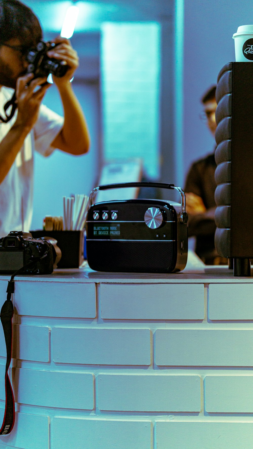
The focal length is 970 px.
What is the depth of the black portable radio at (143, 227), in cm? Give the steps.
Endpoints: (86, 227), (187, 227)
Real size ≈ 24.1 cm
Size in pixels = 187 - 86 = 101 px
Depth = focal length * real size / size in pixels = 970 * 24.1 / 101 = 231.5 cm
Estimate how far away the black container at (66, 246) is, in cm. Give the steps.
Endpoints: (30, 232), (83, 232)
Real size ≈ 13.6 cm
Size in pixels = 83 - 30 = 53 px
Depth = focal length * real size / size in pixels = 970 * 13.6 / 53 = 248.9 cm
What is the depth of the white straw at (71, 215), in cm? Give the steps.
Endpoints: (72, 196), (71, 230)
Real size ≈ 8.8 cm
Size in pixels = sqrt((72 - 71)^2 + (230 - 196)^2) = 34 px
Depth = focal length * real size / size in pixels = 970 * 8.8 / 34 = 251.1 cm
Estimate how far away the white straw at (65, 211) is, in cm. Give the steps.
Endpoints: (64, 196), (65, 230)
Real size ≈ 8.9 cm
Size in pixels = sqrt((65 - 64)^2 + (230 - 196)^2) = 34 px
Depth = focal length * real size / size in pixels = 970 * 8.9 / 34 = 253.9 cm
